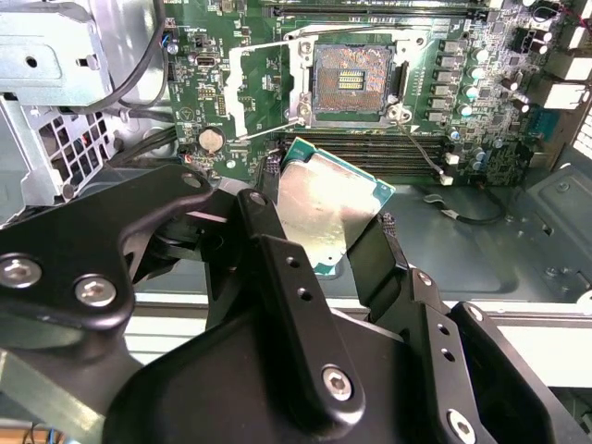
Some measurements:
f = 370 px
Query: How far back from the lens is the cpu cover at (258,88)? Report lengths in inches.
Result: 11.3 inches
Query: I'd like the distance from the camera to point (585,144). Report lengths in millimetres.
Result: 258 millimetres
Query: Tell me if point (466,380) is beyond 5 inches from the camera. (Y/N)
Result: N
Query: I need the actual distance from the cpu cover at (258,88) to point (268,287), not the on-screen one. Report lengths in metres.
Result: 0.237 metres
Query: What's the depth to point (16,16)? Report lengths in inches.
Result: 7.5 inches
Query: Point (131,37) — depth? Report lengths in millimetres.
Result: 279 millimetres
